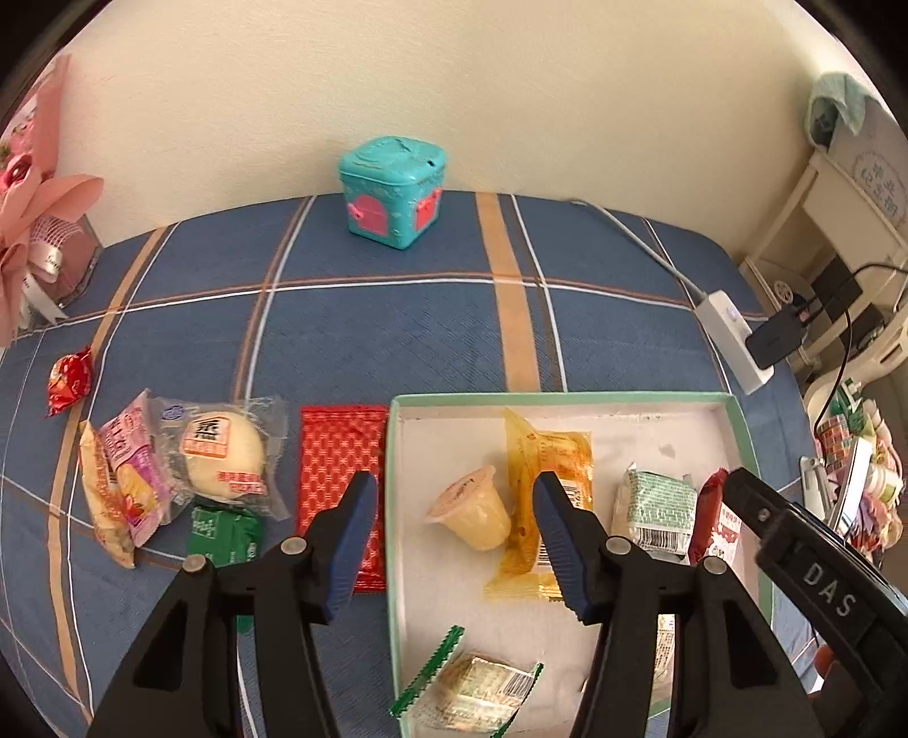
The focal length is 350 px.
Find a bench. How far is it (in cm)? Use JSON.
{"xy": [398, 318], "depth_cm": 26.1}
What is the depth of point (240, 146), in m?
0.26
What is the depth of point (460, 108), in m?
0.27
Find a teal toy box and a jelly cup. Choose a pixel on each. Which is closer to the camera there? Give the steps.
Teal toy box: pixel (395, 191), depth ≈ 24.2 cm
Jelly cup: pixel (474, 508), depth ≈ 17.0 cm
Depths: 17.0 < 24.2
Closer: jelly cup
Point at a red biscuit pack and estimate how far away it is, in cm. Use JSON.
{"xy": [718, 523], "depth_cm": 18.4}
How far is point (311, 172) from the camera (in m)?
0.32
